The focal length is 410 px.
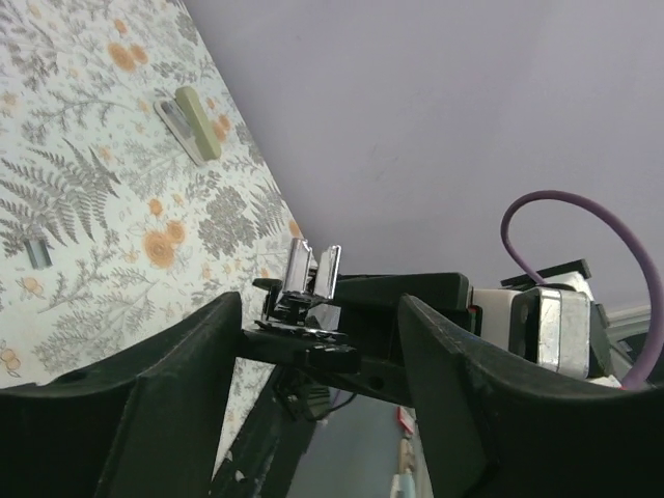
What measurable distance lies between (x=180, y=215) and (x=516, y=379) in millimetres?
514

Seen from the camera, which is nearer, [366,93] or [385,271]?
[366,93]

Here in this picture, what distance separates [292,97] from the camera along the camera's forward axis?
783 millimetres

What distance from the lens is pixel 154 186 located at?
0.51m

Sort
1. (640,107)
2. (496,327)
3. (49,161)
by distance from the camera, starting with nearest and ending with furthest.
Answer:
(496,327) → (49,161) → (640,107)

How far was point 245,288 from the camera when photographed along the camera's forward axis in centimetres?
60.6

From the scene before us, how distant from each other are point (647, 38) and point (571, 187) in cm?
24.2

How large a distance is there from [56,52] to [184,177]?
0.20 metres

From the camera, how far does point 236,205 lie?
65.6 centimetres

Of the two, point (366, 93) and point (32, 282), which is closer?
point (32, 282)

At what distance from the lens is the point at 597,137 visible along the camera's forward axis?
68.8cm

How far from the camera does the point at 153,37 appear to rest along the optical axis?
60.2cm

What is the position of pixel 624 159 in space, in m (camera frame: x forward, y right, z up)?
(0.691, 0.516, 0.161)

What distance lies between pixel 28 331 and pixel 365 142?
62.5 centimetres

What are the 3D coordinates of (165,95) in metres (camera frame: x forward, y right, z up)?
(0.585, -0.229, 0.227)

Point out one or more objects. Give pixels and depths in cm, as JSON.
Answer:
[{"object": "stapler", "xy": [311, 351], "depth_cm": 14.7}]

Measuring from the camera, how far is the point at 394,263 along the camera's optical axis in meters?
0.88

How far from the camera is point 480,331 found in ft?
0.77
